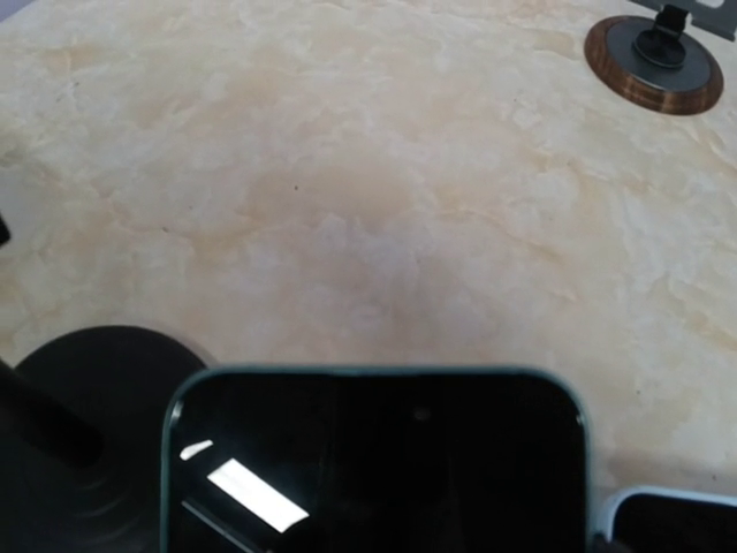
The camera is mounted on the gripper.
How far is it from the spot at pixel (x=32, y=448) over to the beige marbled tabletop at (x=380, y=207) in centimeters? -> Around 19 cm
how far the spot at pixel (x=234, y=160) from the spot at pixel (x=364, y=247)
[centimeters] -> Around 9 cm
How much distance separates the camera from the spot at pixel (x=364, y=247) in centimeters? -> Around 27 cm
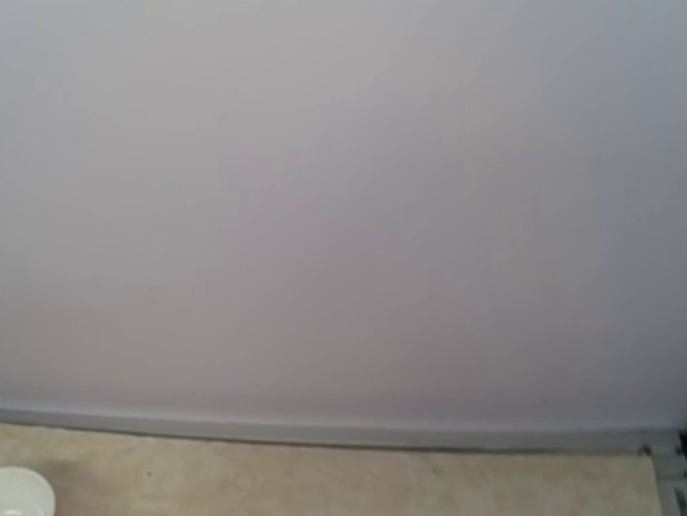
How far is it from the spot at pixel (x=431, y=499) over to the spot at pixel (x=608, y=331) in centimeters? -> Around 22 cm
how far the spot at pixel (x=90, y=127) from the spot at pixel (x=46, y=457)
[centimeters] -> Around 35 cm
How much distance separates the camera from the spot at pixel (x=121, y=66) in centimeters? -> Around 55 cm
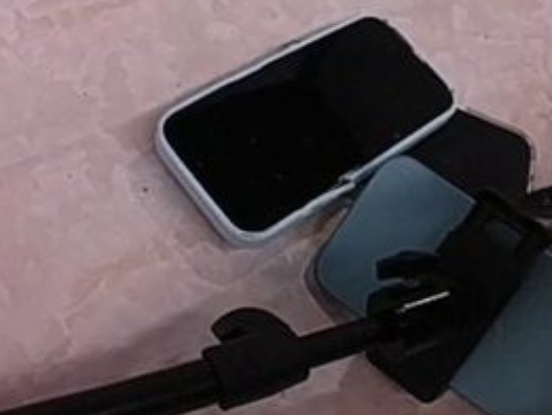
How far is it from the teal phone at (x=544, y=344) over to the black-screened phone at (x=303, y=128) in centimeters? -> Around 15 cm
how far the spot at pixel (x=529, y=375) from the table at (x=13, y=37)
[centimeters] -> Around 29 cm
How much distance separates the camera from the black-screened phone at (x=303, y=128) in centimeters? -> Around 35 cm
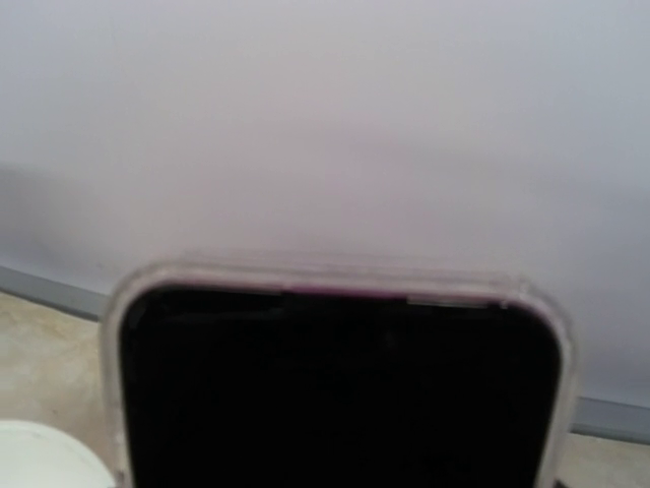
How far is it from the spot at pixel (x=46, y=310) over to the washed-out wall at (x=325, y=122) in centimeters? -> Around 23 cm
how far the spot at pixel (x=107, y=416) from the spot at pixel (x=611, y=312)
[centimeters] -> Around 28 cm
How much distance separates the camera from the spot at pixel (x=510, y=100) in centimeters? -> Around 21 cm
